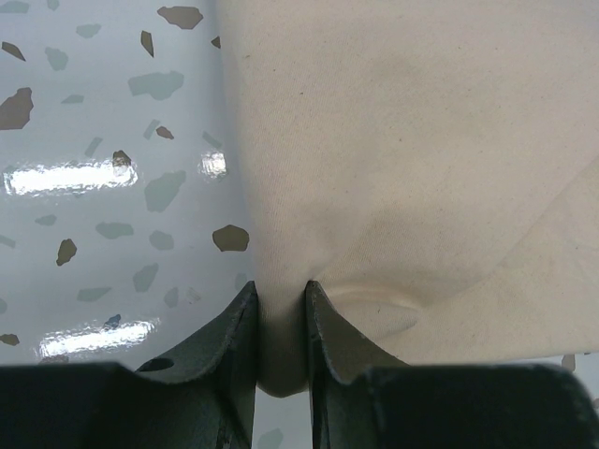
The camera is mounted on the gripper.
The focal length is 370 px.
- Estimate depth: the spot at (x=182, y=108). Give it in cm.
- The depth is 18.2 cm.
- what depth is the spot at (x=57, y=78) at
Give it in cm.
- 16.8 cm.
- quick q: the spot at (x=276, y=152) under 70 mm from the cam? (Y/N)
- N
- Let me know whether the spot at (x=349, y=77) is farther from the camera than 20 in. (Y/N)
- N
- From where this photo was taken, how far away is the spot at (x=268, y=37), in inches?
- Maybe 6.3 in.
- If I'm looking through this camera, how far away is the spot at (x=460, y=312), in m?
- About 0.173 m.
